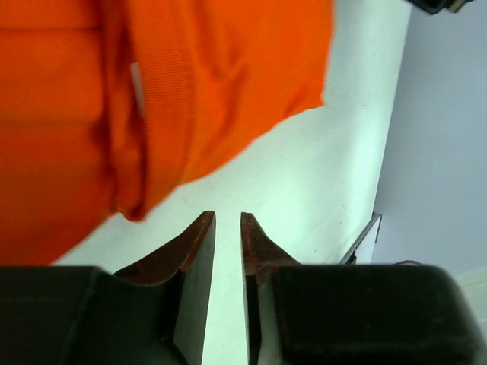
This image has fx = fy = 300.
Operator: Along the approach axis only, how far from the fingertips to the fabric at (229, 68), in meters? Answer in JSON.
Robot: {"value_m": 0.064}
